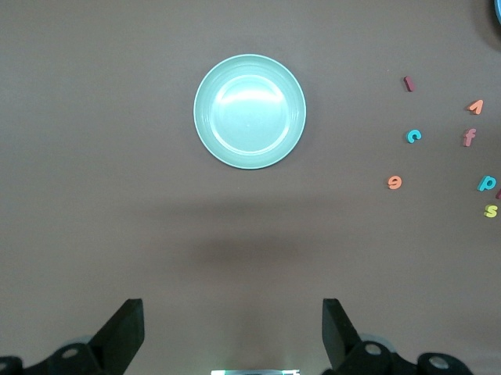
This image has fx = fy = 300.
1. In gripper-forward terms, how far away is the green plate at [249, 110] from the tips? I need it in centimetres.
Still 39.9cm.
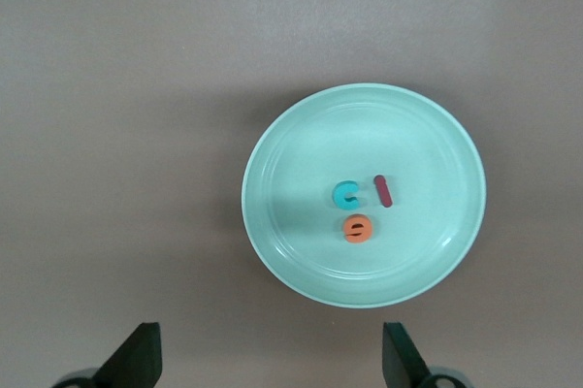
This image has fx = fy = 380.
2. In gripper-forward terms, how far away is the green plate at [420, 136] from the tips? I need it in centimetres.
Still 14.7cm.
